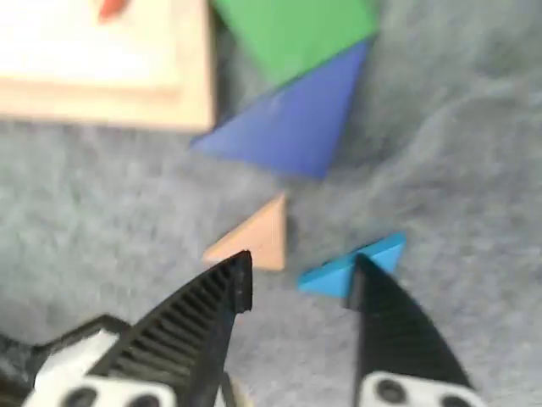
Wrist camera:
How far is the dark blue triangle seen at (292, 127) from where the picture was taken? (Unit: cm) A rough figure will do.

The dark blue triangle seen at (292, 127) sits about 13cm away.

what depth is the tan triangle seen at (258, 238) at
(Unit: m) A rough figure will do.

Looks like 0.16m.

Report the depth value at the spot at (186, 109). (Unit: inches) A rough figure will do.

About 5in.

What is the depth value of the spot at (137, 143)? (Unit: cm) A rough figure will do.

I'd estimate 14cm.

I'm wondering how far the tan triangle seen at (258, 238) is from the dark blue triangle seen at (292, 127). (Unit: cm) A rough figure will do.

Estimated: 5cm.

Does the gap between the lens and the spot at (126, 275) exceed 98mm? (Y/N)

Y

